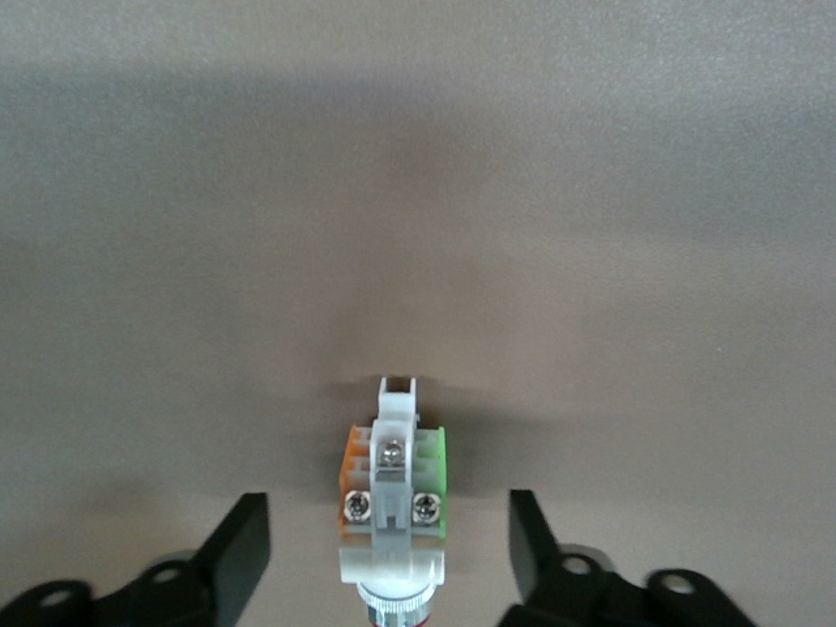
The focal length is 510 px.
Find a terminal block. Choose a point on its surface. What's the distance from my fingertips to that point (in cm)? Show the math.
Where the fingertips would meet: pixel (390, 510), depth ≈ 16.4 cm
Terminal block: pixel (393, 477), depth ≈ 13.1 cm
Forward = object depth - fingertip depth = 13.1 - 16.4 = -3.3 cm
Right of the fingertips ≈ 0.3 cm
Down from the fingertips ≈ -2.1 cm
Straight-line distance = sqrt(forward^2 + right^2 + down^2) = sqrt((-3.3)^2 + 0.3^2 + (-2.1)^2) = 3.9 cm
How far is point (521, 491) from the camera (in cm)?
14.9
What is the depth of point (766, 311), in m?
0.146
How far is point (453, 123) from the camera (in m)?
0.126
